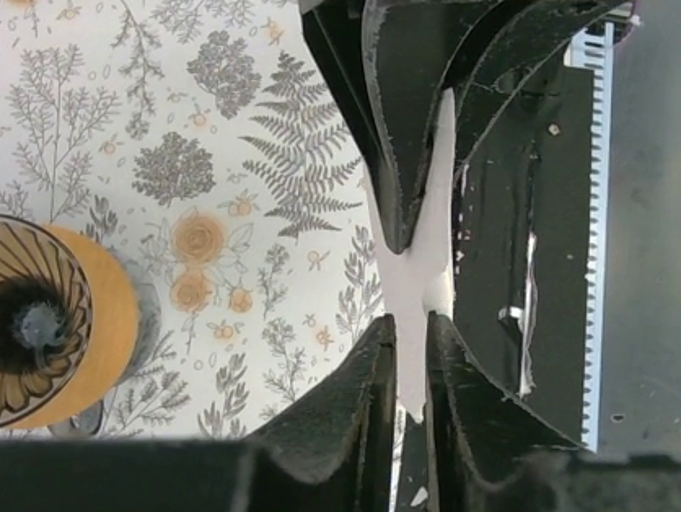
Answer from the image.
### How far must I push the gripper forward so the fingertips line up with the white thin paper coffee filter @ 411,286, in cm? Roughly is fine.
Approximately 4 centimetres.

